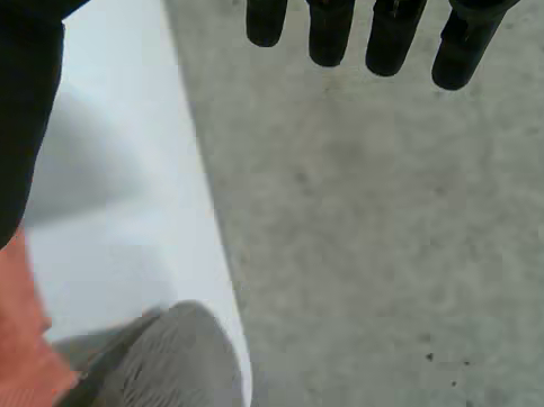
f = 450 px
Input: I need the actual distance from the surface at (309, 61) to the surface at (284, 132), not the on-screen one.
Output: approximately 0.079m
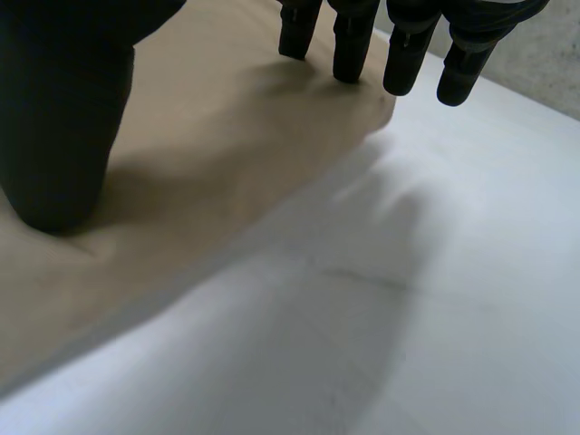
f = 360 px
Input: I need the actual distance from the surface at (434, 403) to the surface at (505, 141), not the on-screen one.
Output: approximately 0.288m
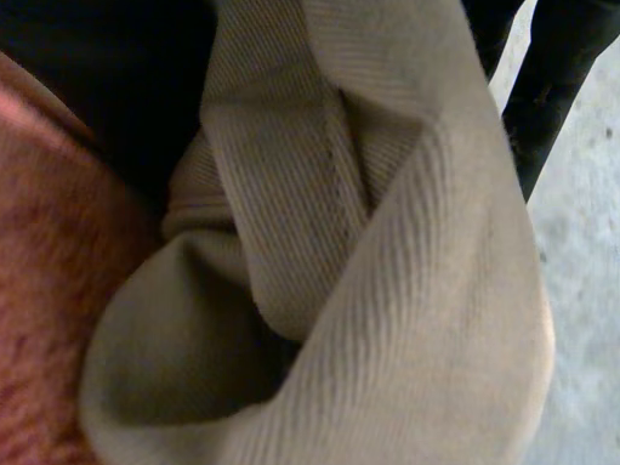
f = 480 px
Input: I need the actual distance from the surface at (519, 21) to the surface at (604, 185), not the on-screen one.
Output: approximately 0.190m
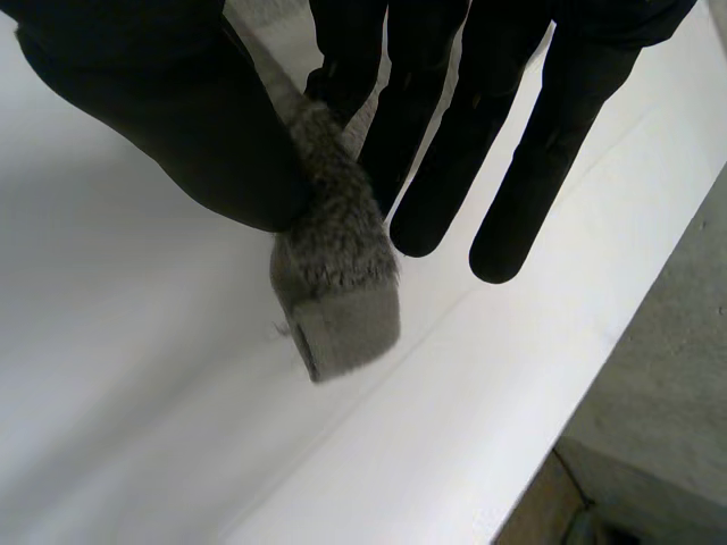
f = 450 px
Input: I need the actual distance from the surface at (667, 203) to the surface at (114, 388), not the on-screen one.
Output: approximately 0.483m
